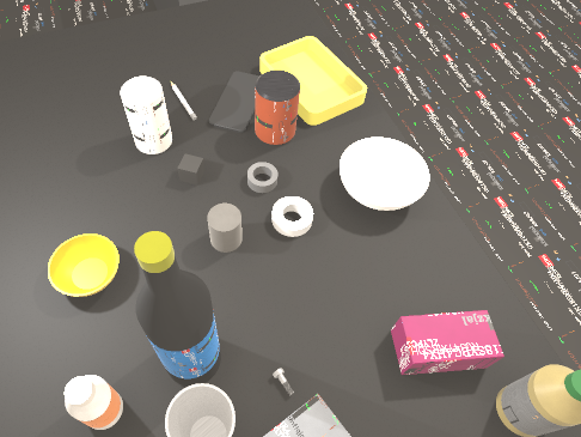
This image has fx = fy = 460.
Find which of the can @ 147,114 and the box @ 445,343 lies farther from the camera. The can
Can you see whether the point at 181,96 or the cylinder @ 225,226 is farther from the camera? The point at 181,96
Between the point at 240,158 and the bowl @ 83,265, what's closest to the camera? The bowl @ 83,265
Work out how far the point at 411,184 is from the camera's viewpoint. 78.1 cm
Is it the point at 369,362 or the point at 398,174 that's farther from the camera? The point at 398,174
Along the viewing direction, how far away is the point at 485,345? 59.9 cm
